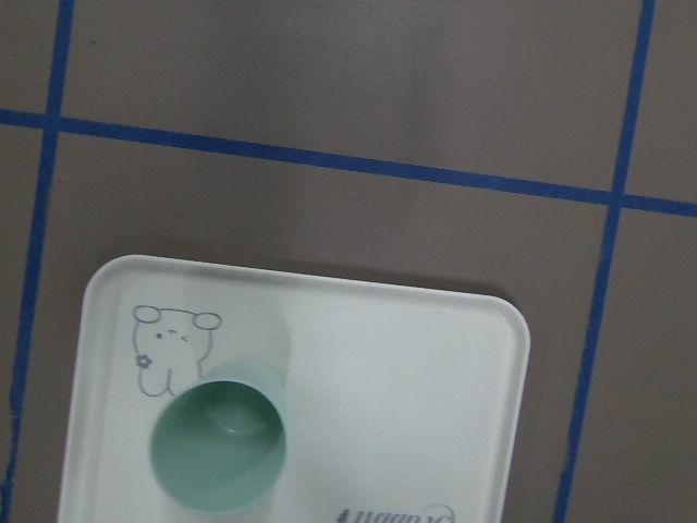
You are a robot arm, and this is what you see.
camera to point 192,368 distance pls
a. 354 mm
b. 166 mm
a

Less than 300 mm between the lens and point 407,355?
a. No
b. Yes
a

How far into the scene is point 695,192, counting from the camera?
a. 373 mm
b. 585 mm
a

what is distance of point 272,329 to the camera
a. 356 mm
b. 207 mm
a

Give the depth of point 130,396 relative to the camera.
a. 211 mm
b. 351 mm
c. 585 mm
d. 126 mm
b

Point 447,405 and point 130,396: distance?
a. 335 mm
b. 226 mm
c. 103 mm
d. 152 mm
b

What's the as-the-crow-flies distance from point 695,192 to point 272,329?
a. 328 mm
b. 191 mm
a

